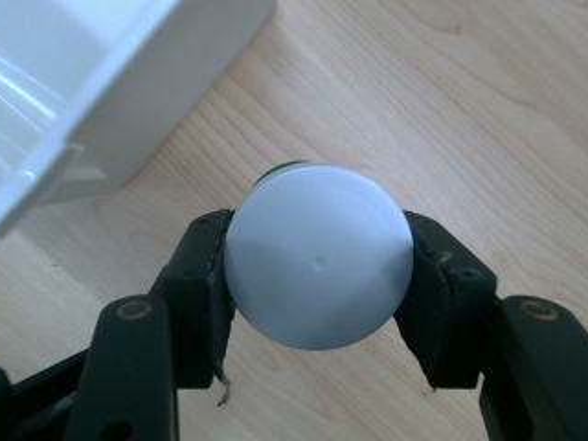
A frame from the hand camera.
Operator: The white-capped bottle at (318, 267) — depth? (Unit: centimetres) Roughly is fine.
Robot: 8 centimetres
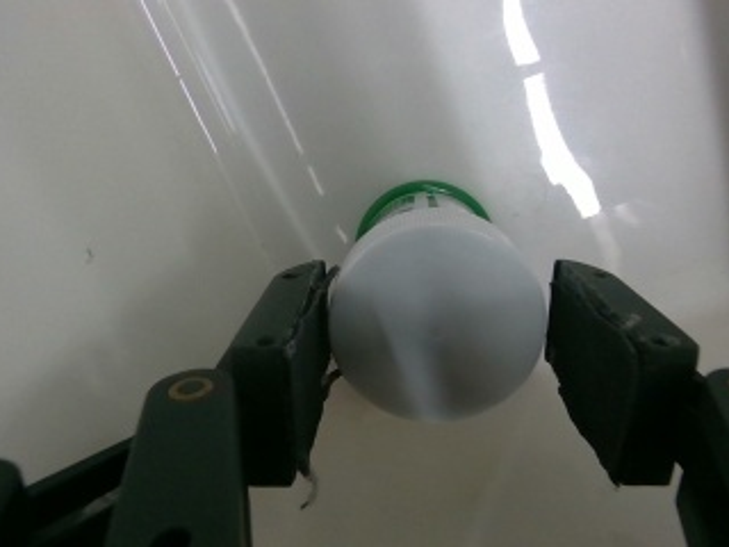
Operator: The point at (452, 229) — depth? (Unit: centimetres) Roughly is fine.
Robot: 8 centimetres
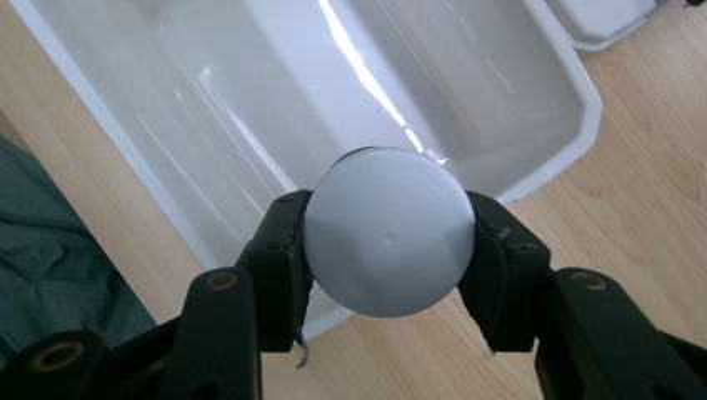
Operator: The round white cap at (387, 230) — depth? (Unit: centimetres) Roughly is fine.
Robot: 8 centimetres
